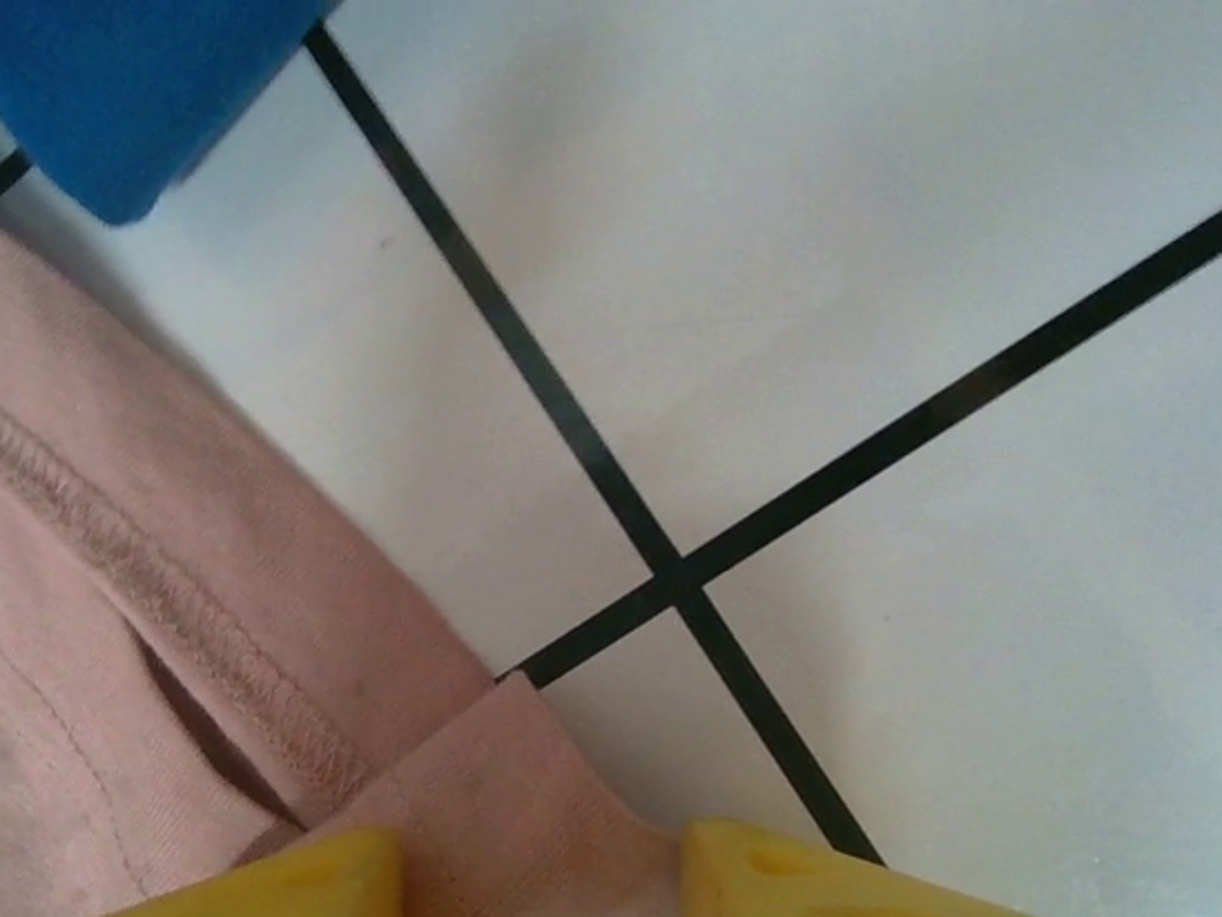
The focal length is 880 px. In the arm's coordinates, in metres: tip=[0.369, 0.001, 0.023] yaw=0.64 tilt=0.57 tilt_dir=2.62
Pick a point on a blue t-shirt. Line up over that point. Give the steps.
Blue t-shirt: at (74, 90)
Where the gripper would land: (551, 854)
Offset right in the picture ≈ -0.051 m
Offset up in the picture ≈ 0.089 m
Picture right, in the arm's axes = (cos(yaw), sin(yaw)) = (cos(0.64), sin(0.64)) = (0.802, 0.597)
Picture up, in the arm's axes = (-sin(yaw), cos(yaw)) = (-0.597, 0.802)
Move = offset right · picture right + offset up · picture up = -0.051 · (0.802, 0.597) + 0.089 · (-0.597, 0.802) = (-0.094, 0.041) m
Target = tip + move = (0.369, 0.001) + (-0.094, 0.041) = (0.275, 0.042) m
Length of the move = √((-0.094)² + 0.041²) = 0.103 m
Lined up before moving (within 0.02 m)? 0.103 ≥ 0.02, so no
